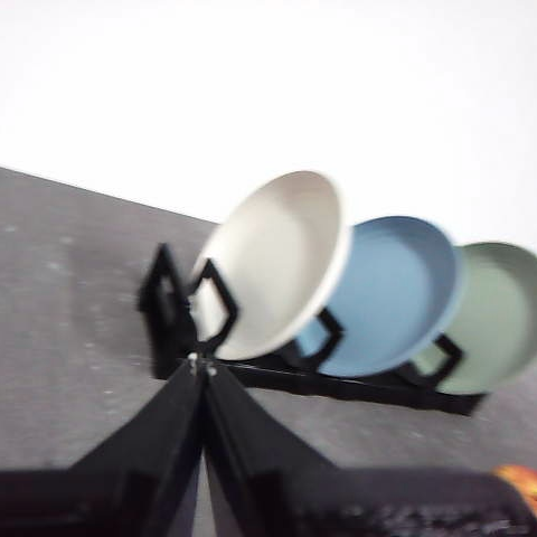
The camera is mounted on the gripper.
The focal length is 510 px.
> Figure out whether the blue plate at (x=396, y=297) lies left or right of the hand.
right
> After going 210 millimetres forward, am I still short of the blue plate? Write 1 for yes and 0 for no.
1
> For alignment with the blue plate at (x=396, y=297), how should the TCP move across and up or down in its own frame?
201 millimetres right; 139 millimetres down
